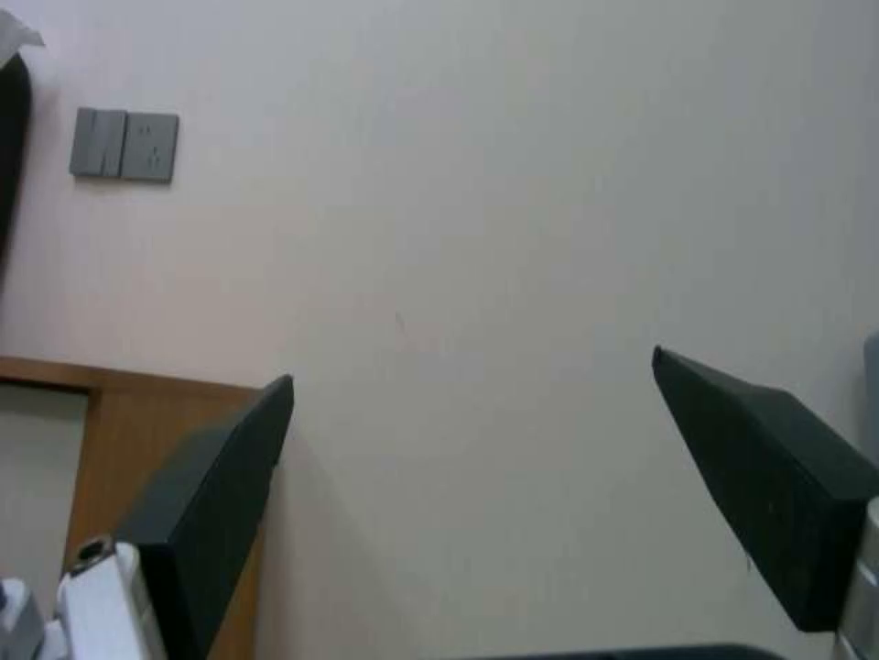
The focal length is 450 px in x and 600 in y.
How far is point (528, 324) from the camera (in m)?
0.70
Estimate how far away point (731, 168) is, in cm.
69.5
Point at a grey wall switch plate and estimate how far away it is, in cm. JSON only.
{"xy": [151, 134], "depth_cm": 76.1}
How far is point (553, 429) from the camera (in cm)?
68.9
